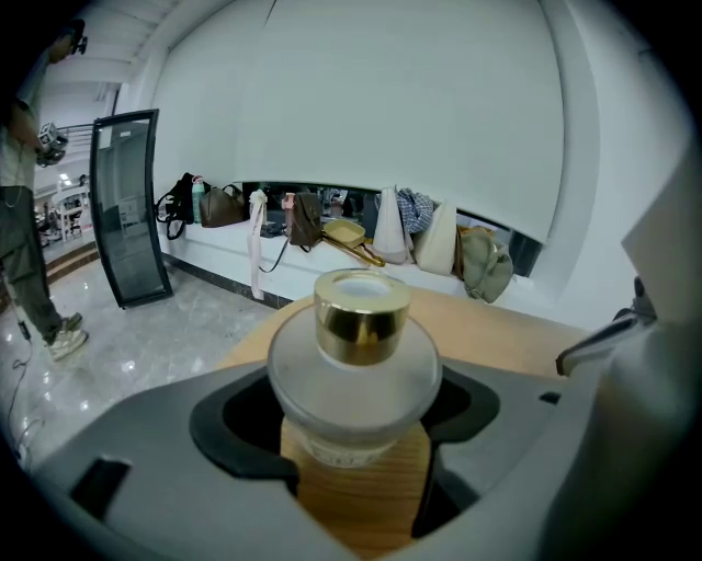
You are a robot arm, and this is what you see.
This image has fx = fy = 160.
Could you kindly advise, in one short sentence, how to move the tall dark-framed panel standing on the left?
Hold it firmly by its frame with both hands and keep it upright.
What's the camera depth reading for the container at (354, 377)? (Unit: millimeters) Number only.
71
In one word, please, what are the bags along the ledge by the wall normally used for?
Carrying
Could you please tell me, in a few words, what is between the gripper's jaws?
A frosted bottle with a gold collar
